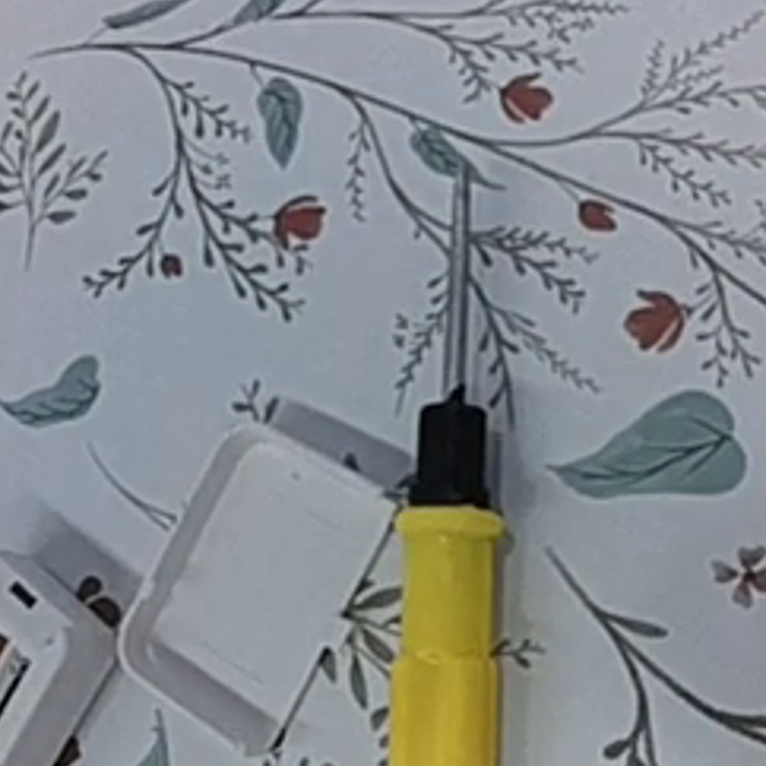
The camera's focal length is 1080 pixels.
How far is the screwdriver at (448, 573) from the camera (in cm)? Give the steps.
Physical span ≈ 1.5 cm
Opposite edges: (405, 573), (494, 575)
Apparent span = √((494 - 405)² + (575 - 573)²) = 89 px
Depth = focal length × physical span / apparent span = 1080 × 1.5 / 89 = 18.2 cm
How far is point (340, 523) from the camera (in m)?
0.202
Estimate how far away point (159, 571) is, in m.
0.203
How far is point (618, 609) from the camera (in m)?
0.188
